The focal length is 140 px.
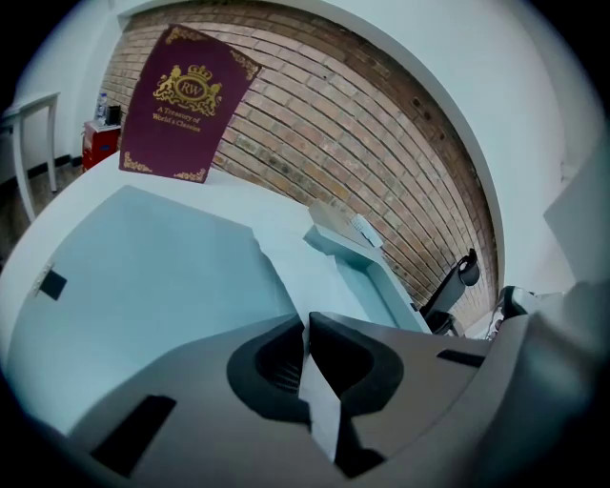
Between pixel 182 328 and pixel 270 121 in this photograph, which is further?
pixel 270 121

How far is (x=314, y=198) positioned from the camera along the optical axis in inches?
23.76

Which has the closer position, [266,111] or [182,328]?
[182,328]

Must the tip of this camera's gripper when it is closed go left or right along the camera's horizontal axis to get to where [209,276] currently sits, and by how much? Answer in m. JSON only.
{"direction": "left", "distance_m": 0.101}

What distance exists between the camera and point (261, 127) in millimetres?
459

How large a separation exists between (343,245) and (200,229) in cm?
21.9

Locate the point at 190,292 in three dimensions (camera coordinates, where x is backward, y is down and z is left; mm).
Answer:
(-100, 42, 99)

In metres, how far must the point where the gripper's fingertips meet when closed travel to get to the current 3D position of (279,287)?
0.067

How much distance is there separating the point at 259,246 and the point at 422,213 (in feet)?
2.546

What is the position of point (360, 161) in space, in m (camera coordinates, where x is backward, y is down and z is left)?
(-0.513, -0.328, -0.220)

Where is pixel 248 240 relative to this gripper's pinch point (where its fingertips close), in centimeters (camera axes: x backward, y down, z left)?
(-7.9, -5.6, 8.7)

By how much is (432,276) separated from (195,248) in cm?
122.9

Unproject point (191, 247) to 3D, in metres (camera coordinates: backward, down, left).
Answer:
(-0.129, 0.005, 0.122)

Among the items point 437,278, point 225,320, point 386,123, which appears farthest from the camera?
point 437,278

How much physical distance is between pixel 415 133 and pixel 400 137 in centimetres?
7.5

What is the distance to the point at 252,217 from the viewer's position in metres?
0.233

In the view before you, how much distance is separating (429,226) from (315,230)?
2.478 ft

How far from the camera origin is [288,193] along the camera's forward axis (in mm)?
598

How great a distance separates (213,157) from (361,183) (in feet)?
1.779

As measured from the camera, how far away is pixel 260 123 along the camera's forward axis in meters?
0.451

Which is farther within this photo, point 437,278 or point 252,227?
point 437,278

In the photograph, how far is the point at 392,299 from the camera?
260 mm

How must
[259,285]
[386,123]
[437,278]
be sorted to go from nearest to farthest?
[259,285]
[386,123]
[437,278]

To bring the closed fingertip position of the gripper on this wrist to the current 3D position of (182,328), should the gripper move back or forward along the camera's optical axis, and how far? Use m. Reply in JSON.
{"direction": "back", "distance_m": 0.033}

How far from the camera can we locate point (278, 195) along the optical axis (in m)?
0.386

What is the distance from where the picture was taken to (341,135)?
468 millimetres

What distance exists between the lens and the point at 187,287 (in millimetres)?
101
